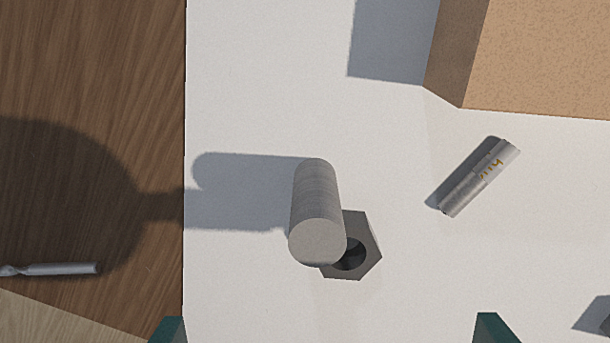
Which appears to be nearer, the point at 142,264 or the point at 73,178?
the point at 73,178

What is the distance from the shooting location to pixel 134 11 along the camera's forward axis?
0.15 m

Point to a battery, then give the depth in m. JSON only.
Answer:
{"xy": [478, 178], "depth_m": 0.168}

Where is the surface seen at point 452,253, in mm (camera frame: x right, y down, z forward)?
(82, 46, 197)

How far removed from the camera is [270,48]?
15.4 centimetres

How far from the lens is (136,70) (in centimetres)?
16.1

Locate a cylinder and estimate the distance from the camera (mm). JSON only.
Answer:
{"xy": [315, 215], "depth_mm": 124}

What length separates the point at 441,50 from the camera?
140 mm

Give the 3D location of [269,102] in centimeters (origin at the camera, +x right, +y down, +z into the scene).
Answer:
(-1.7, -3.2, 16.4)

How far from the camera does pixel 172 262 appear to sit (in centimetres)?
20.3

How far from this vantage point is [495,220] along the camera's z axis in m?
0.19

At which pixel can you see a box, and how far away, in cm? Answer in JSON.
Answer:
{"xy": [522, 56], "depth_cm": 11.3}

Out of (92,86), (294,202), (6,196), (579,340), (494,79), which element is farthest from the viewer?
(579,340)

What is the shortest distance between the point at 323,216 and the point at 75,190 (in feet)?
0.46

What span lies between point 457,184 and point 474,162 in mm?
14

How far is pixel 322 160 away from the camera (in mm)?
173

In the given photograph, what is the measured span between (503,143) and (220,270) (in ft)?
0.53

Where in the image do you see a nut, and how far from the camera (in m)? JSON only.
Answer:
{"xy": [357, 254], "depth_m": 0.188}

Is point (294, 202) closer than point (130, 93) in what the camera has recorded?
Yes

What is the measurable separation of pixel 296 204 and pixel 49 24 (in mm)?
133

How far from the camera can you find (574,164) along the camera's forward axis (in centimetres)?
17.5
